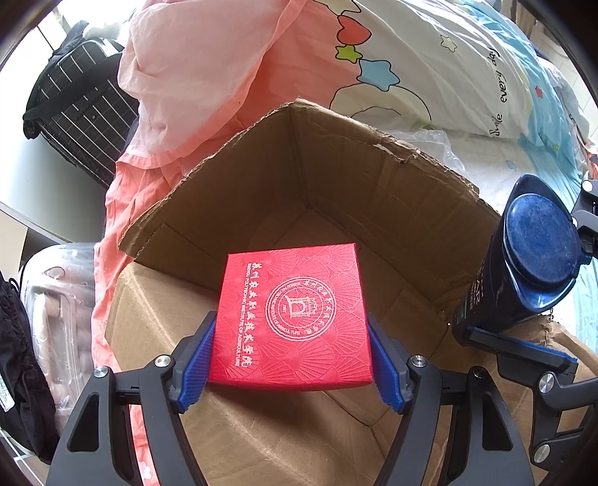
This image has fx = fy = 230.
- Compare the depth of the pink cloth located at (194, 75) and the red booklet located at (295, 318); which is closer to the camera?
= red booklet
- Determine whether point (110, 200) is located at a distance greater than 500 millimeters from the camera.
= No.
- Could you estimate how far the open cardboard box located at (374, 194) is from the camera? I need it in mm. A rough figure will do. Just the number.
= 175
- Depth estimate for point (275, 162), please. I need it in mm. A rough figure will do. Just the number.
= 179
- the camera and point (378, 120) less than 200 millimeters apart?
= No.
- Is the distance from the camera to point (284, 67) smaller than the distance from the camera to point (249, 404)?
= No.
